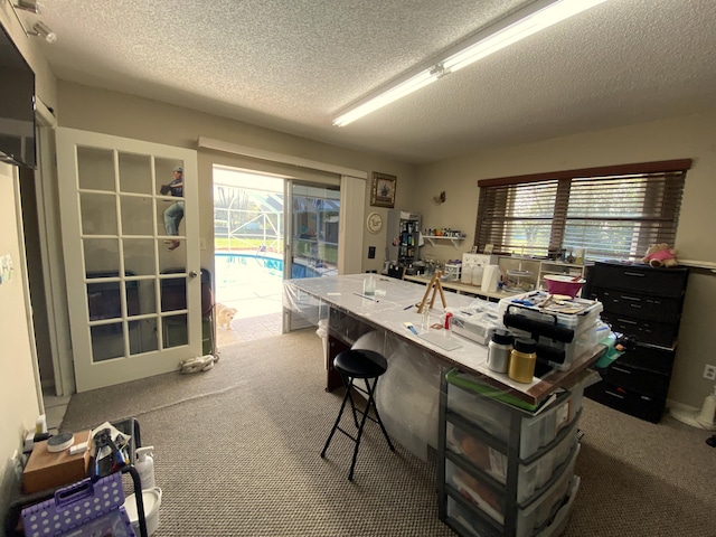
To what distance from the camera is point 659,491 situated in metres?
1.68

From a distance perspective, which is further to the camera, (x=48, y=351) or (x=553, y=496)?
(x=48, y=351)

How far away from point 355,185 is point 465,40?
8.19ft

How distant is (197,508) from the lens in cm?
146

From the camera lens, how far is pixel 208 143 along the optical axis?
2840 millimetres

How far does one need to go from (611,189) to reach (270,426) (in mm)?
3717

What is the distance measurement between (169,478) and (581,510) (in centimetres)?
224

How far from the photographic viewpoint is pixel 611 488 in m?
1.68

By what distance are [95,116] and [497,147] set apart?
406 centimetres

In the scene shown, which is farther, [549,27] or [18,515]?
[549,27]

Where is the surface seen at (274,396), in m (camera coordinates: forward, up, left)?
(2.41, -1.06, 0.69)

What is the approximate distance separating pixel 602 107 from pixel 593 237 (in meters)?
1.24

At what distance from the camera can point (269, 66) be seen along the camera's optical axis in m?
1.98

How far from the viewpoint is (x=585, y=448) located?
202cm

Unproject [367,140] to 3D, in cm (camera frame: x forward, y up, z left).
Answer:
(354, 156, -12)

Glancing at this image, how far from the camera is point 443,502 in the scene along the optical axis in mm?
1416

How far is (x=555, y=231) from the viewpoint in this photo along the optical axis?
3.20 m

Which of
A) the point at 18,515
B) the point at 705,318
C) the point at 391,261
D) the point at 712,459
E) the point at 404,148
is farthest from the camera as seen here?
the point at 391,261

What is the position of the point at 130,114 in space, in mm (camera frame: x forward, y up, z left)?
(2549, 1348, 1995)

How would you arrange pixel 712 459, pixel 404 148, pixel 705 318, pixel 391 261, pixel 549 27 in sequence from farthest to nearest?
pixel 391 261 → pixel 404 148 → pixel 705 318 → pixel 712 459 → pixel 549 27

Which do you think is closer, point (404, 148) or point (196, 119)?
point (196, 119)

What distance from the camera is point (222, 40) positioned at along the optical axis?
1.73 meters

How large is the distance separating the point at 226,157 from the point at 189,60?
1.15 m
